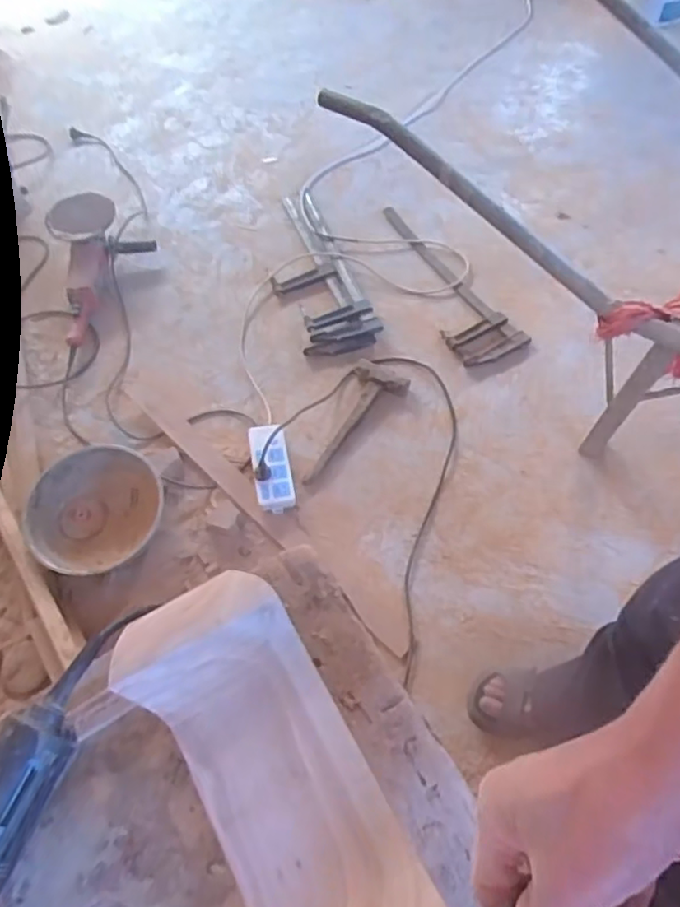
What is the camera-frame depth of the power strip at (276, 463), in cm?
131.3
